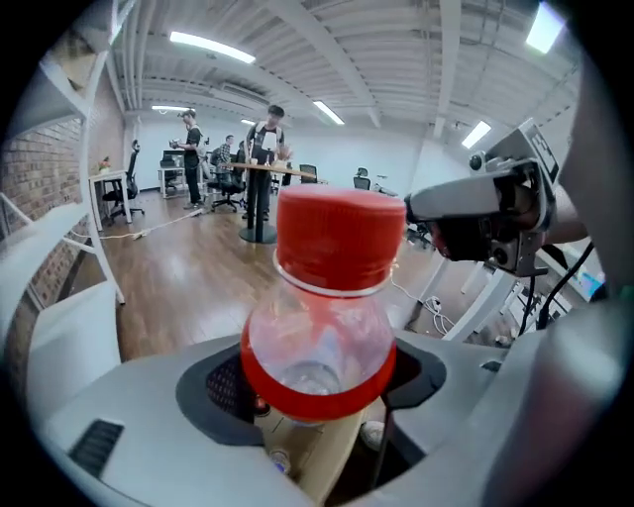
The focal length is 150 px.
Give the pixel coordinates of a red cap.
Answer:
(341,237)

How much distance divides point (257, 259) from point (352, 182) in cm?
390.4

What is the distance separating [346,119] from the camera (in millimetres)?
3556

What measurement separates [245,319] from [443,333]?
1.307 meters

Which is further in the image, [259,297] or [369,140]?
[369,140]

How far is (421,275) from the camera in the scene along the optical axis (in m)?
1.515

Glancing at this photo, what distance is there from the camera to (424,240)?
290.3 cm

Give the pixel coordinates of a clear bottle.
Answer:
(319,333)

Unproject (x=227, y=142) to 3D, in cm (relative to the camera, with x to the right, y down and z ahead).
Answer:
(-202.4, -247.4, 262.6)

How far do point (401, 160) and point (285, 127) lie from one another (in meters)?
4.074

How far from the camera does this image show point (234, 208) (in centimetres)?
227.2

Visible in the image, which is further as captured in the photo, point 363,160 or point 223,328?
point 363,160

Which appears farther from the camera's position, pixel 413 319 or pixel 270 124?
pixel 270 124

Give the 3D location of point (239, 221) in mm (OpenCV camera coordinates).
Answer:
(-1082, -423, 1919)

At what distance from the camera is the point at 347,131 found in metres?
3.678

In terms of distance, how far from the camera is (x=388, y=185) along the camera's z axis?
3.658 meters

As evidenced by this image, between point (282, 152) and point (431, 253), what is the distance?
2.816 meters

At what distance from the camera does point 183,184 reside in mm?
3221

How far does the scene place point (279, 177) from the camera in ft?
13.895
